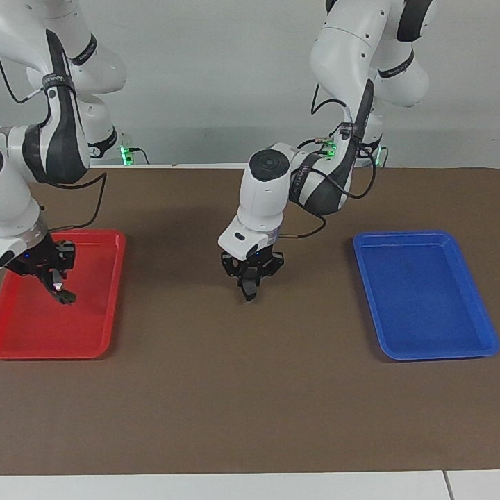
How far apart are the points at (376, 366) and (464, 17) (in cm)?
137.3
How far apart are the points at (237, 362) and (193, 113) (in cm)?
126.3
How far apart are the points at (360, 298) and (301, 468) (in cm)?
39.7
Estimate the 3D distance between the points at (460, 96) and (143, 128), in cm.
138.2
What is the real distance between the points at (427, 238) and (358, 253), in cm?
18.7
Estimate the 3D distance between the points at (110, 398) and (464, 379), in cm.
73.3
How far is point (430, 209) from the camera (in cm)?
116.5
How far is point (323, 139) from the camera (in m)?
1.43
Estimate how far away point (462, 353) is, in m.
0.91
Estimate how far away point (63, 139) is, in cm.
67.9
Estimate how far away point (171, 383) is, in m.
0.88
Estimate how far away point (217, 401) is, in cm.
85.9
